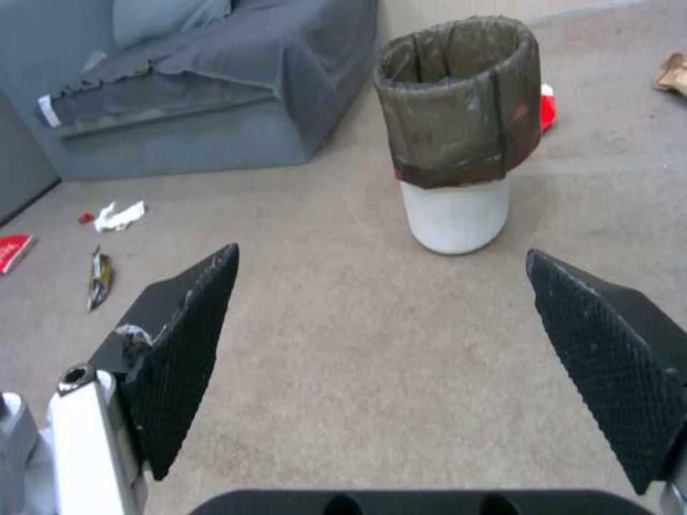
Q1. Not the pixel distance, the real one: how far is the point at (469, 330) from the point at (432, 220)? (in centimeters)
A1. 17.0 centimeters

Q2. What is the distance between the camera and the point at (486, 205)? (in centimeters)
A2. 61.4 centimeters

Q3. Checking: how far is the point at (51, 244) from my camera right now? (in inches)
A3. 50.5 inches

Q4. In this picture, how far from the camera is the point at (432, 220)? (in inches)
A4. 25.5 inches

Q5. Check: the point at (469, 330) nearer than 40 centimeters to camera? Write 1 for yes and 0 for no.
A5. 0

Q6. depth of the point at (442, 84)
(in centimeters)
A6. 49.9 centimeters

